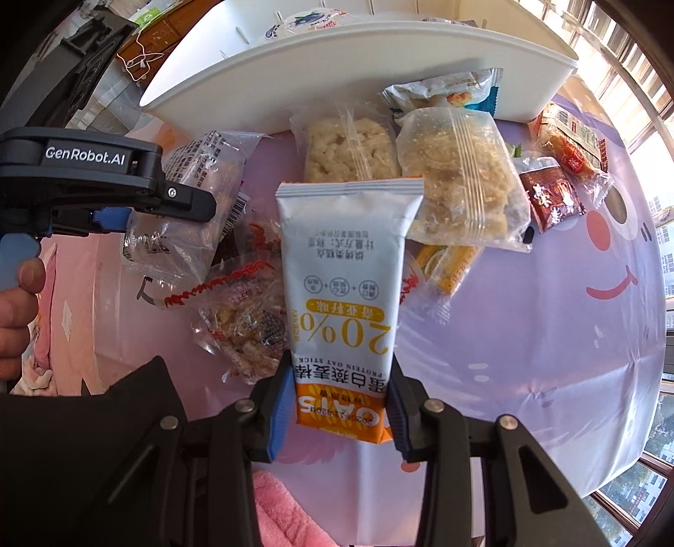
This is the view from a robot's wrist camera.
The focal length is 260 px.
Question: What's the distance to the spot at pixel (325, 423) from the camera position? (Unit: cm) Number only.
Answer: 11.2

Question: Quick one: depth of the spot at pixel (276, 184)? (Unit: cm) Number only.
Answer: 17.2

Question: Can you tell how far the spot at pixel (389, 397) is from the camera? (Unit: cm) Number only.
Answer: 9.2

